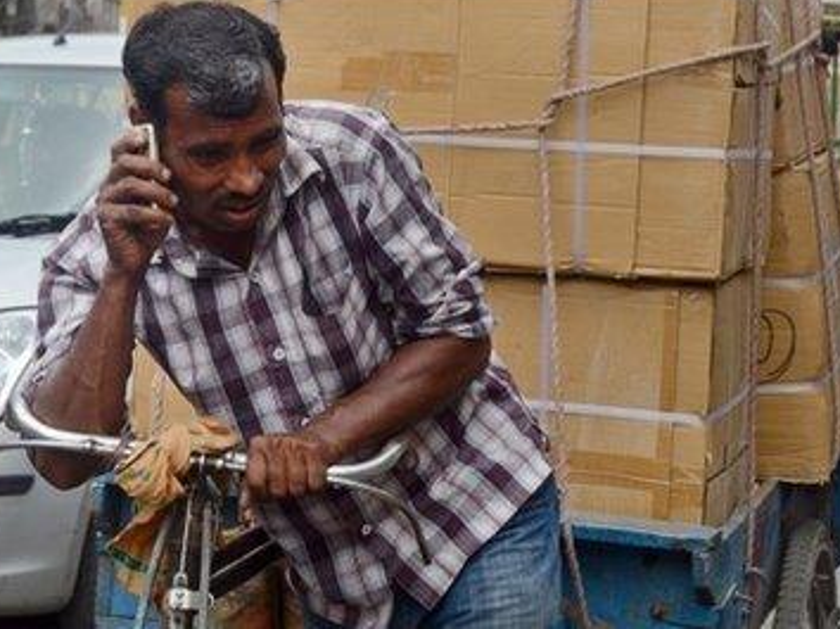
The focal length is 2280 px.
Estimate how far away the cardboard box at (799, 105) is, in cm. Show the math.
Endpoints: (802, 57), (802, 159)
True size ≈ 21.9 cm
Size in pixels = 159 − 57 = 102 px
Depth = focal length × true size ÷ size in pixels = 2280 × 21.9 ÷ 102 = 489.5 cm
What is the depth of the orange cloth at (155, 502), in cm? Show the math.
Endpoints: (217, 422), (116, 575)
True size ≈ 21.9 cm
Size in pixels = √((217 − 116)² + (575 − 422)²) = 183 px
Depth = focal length × true size ÷ size in pixels = 2280 × 21.9 ÷ 183 = 272.9 cm
